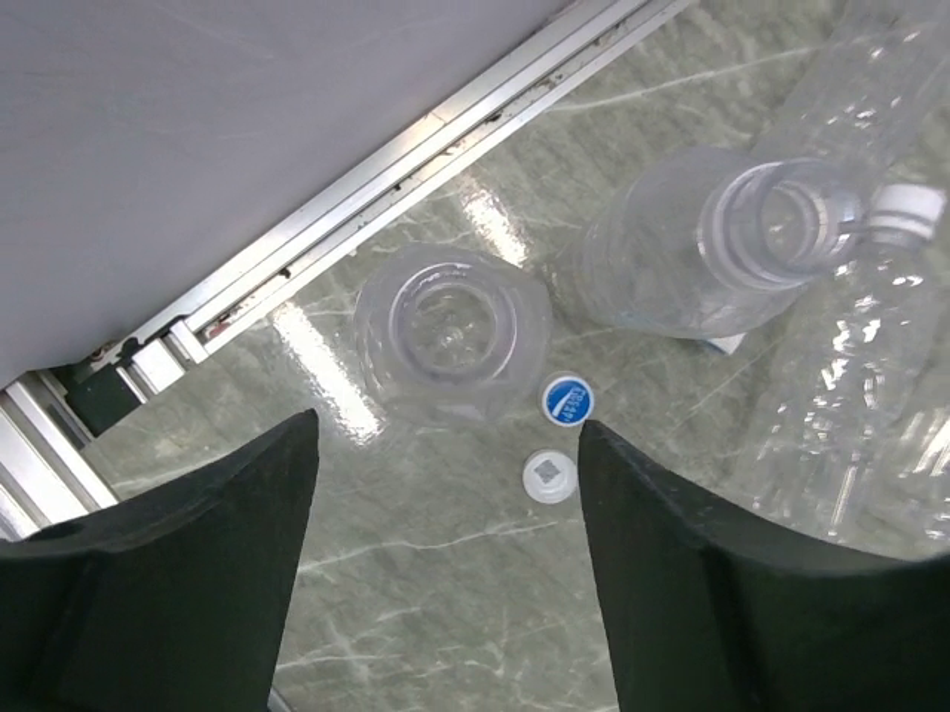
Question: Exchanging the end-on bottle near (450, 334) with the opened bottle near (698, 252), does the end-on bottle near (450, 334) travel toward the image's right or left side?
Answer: right

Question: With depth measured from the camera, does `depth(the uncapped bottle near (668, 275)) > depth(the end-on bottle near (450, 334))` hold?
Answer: no

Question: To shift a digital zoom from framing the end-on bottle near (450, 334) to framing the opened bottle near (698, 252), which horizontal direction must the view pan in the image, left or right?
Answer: right

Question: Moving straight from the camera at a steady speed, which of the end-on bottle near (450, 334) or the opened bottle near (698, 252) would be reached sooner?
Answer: the opened bottle

